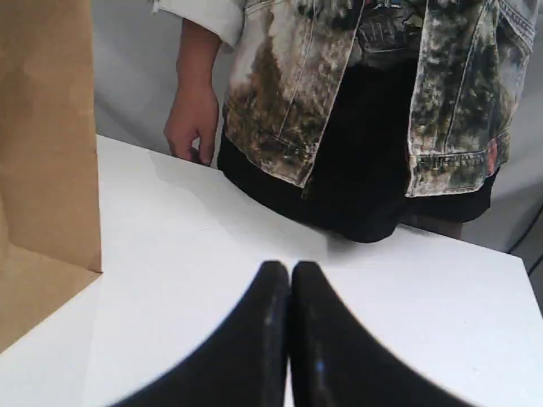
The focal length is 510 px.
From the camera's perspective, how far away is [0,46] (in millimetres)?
323

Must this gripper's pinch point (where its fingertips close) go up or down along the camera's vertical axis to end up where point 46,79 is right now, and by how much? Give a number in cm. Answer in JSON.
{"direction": "up", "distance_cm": 10.6}

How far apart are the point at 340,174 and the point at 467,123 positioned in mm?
163

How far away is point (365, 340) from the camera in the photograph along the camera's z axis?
0.272ft

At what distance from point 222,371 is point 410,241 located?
618mm

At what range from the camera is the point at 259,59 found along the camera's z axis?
629mm

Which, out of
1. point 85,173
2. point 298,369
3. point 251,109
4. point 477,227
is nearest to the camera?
point 298,369

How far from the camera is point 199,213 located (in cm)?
61.6

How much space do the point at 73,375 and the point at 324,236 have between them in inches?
12.66

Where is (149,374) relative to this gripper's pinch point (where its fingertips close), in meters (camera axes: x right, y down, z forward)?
(-0.102, 0.114, 0.303)

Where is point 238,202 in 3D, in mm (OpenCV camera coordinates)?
(-41, -1, 652)

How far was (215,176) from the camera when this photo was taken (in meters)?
0.691

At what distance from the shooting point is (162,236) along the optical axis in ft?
1.860

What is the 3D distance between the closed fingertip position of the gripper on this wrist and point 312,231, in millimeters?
514

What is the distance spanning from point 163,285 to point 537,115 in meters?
1.001

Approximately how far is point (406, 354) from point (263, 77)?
0.355 meters

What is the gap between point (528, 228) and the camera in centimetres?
131.7

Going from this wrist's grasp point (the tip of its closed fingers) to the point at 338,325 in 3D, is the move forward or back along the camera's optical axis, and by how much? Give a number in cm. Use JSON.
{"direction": "back", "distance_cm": 3.6}

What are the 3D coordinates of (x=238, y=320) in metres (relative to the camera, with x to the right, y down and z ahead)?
(-0.005, 0.020, 0.089)

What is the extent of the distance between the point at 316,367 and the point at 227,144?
2.143 ft

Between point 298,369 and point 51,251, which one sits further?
point 51,251

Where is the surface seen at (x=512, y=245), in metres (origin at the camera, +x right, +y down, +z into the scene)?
(0.643, 0.112, 1.367)

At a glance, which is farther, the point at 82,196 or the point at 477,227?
the point at 477,227

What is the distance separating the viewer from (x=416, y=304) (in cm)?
56.2

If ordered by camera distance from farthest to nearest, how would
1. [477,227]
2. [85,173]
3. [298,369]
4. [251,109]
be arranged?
[477,227]
[251,109]
[85,173]
[298,369]

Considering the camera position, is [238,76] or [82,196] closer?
[82,196]

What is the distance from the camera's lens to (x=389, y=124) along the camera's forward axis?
603mm
